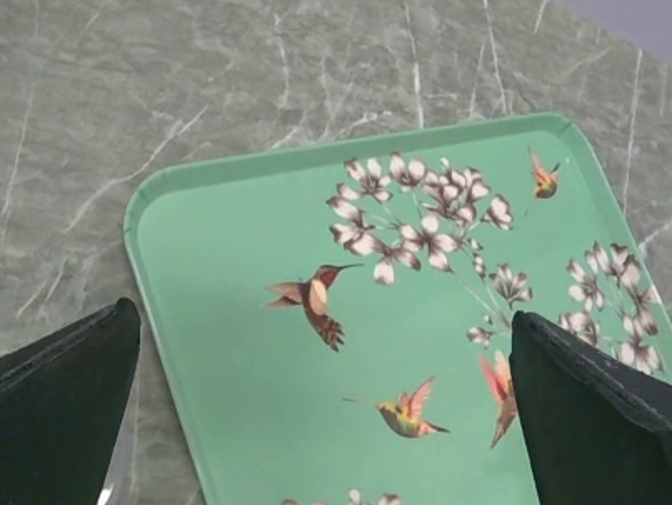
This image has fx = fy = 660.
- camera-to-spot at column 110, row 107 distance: 16 in
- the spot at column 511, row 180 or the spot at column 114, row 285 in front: the spot at column 114, row 285
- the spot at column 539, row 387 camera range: 5 in
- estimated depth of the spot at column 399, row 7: 23 in
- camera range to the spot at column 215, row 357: 16 in
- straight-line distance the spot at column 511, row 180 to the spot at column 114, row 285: 14 in
